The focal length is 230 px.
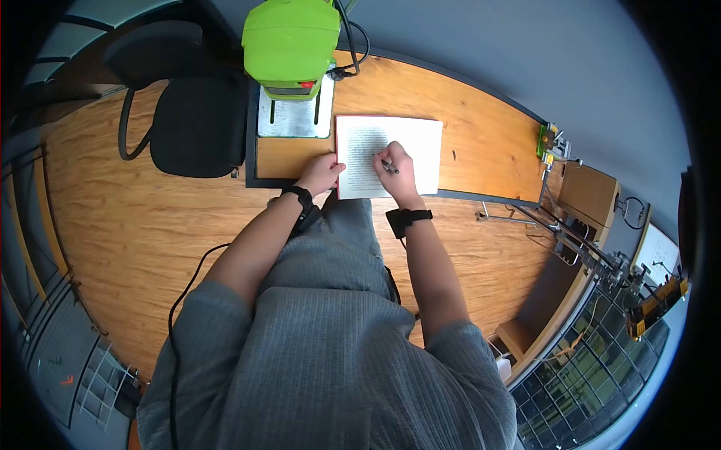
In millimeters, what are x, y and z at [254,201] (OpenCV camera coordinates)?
(-656, -173, 1572)

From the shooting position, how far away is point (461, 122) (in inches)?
23.01

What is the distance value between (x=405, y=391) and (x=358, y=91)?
1.986 ft

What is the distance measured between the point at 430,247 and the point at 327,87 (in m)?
0.413

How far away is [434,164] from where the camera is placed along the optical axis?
0.598 metres

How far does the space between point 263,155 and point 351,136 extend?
0.222m

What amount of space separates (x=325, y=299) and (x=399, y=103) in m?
0.509

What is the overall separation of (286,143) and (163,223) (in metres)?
1.474

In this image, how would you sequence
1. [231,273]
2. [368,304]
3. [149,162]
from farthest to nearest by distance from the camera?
1. [149,162]
2. [368,304]
3. [231,273]

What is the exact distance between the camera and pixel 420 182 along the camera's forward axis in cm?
61.1

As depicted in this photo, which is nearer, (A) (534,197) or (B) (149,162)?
(A) (534,197)

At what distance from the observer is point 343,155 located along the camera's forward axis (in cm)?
55.4

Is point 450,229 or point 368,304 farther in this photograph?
point 450,229

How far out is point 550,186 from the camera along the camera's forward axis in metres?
2.289

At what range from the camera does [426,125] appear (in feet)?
1.795

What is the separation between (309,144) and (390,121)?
0.687 ft

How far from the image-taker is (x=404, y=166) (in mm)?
465

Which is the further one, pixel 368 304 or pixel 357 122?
pixel 357 122

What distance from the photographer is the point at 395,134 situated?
1.762 feet

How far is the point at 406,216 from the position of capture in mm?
479

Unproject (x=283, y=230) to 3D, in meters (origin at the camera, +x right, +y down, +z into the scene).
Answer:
(-0.112, 0.010, 0.402)

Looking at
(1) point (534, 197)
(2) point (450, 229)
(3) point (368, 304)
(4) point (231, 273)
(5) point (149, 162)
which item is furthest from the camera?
(2) point (450, 229)

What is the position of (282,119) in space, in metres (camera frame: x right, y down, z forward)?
(-0.146, -0.244, 0.475)
